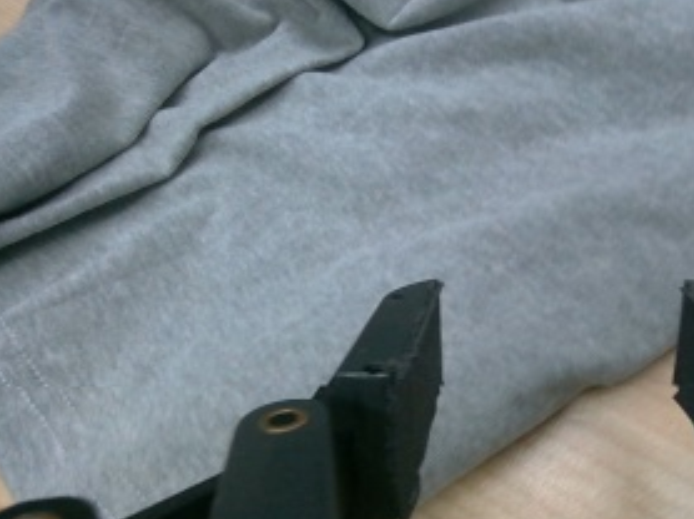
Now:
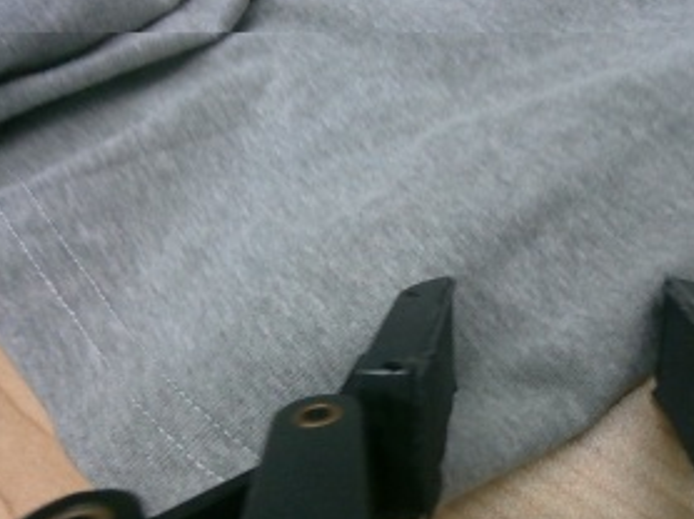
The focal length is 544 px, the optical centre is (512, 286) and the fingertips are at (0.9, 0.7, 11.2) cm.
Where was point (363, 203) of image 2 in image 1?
[282, 326]
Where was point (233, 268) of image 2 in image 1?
[174, 382]
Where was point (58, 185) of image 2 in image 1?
[29, 316]
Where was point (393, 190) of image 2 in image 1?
[307, 314]
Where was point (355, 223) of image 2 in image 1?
[274, 343]
